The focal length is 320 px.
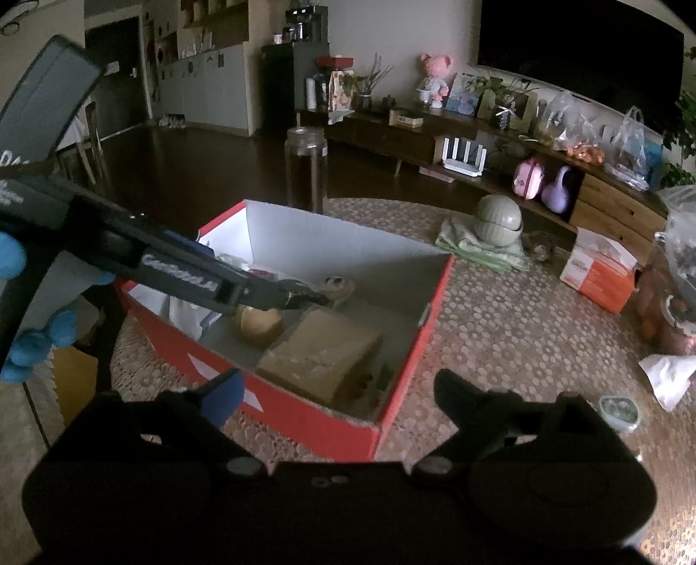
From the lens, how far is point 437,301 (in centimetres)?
28.7

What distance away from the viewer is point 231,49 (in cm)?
223.9

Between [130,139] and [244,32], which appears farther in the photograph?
[130,139]

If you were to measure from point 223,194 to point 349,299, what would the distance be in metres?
1.768

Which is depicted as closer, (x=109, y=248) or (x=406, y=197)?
(x=109, y=248)

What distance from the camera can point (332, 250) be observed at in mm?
395

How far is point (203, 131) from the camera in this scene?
3.160 metres

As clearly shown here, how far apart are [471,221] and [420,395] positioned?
1.252 ft

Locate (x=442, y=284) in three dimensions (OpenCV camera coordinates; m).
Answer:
(0.093, -0.011, 0.290)

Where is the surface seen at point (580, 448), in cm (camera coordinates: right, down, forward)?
(5.4, 3.4, 5.2)

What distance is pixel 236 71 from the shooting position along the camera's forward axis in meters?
2.351

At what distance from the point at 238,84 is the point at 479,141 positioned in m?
2.214

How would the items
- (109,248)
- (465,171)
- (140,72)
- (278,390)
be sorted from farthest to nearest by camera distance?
(140,72), (465,171), (278,390), (109,248)

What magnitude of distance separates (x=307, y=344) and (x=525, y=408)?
23.6 centimetres

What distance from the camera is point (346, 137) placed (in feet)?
6.800

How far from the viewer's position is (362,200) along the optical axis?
648 mm

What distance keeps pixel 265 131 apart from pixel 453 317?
2.846m

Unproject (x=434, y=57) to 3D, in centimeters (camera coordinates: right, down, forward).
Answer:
(57.9, -149.5, 155.8)

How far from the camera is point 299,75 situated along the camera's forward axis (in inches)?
79.34

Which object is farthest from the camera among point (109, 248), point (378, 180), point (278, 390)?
point (378, 180)

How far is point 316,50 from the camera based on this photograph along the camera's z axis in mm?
1966

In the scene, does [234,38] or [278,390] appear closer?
[278,390]

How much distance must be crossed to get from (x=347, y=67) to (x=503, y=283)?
2.305 meters
